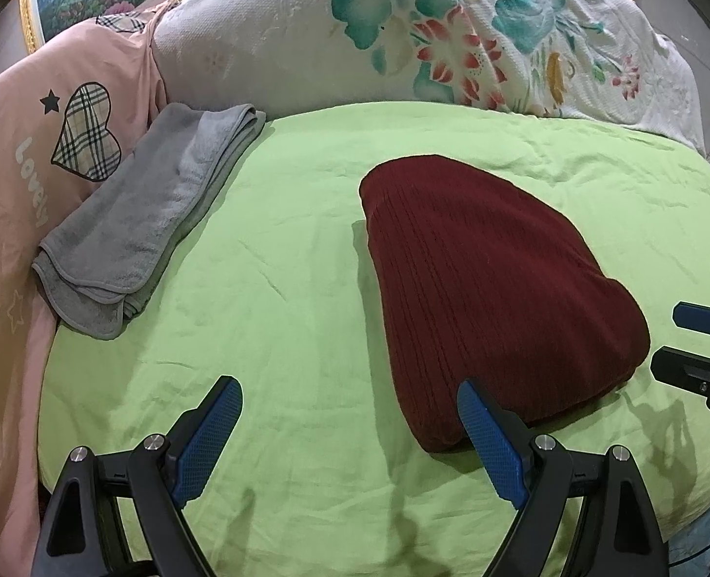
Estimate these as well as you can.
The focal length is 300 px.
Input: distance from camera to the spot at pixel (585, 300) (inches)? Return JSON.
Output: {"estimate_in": 7.4}
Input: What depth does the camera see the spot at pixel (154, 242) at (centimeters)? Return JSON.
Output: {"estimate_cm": 32.9}
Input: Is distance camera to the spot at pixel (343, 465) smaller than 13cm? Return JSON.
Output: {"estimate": false}
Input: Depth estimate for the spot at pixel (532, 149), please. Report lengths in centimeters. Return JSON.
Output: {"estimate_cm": 42.4}
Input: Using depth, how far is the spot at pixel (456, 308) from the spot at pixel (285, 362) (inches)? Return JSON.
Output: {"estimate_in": 5.9}
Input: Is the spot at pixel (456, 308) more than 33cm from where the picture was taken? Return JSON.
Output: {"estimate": false}
